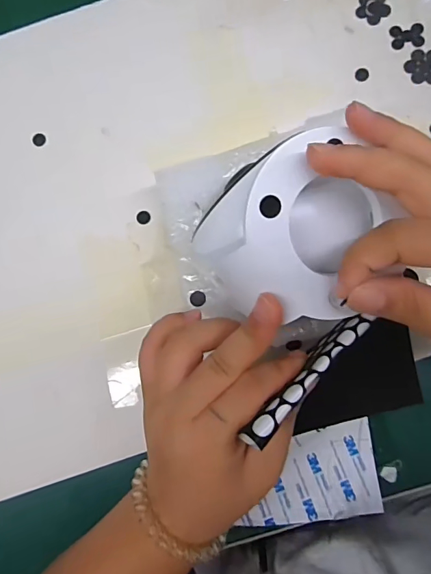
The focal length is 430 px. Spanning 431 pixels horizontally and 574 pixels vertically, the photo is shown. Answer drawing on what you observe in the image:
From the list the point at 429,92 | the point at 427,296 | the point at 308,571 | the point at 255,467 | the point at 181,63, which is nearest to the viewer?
the point at 427,296

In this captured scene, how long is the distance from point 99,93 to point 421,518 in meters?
0.382

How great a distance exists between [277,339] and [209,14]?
0.265 meters

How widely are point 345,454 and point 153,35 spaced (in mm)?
351

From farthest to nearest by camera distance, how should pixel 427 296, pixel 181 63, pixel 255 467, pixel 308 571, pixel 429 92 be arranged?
pixel 181 63
pixel 429 92
pixel 308 571
pixel 255 467
pixel 427 296

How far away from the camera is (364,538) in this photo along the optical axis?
0.893ft

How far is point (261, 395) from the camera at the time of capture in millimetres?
197

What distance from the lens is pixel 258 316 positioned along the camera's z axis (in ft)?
0.631

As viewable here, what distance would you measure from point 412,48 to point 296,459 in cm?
31.5

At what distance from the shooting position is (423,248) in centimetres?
17.1

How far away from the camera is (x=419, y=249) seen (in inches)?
6.75

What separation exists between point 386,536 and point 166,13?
41.1 centimetres

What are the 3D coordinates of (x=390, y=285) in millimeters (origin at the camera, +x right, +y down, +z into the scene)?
(75, 0, 182)

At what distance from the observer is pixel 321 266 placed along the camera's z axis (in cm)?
20.9

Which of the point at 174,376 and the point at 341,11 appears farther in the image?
the point at 341,11

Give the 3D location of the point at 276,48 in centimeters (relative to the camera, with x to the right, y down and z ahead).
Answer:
(4.8, -18.8, 33.0)

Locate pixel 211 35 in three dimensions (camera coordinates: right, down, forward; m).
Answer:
(-0.003, -0.202, 0.339)

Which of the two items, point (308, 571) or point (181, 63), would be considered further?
point (181, 63)

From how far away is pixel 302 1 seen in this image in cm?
33.0

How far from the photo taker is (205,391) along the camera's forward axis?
20.0cm

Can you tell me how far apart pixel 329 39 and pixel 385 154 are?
0.211 m

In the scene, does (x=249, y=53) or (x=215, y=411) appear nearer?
(x=215, y=411)

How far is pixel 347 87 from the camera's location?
31.9 centimetres
